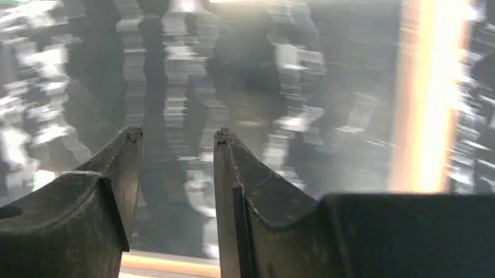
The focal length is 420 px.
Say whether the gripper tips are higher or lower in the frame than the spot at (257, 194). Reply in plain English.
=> In the frame, the gripper tips appear higher than the spot at (257, 194).
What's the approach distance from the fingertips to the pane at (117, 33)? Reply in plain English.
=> The fingertips would draw even with the pane at (117, 33) after a forward move of 0.113 m.
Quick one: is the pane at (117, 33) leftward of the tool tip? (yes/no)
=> yes
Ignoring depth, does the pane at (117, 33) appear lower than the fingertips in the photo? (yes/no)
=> No.
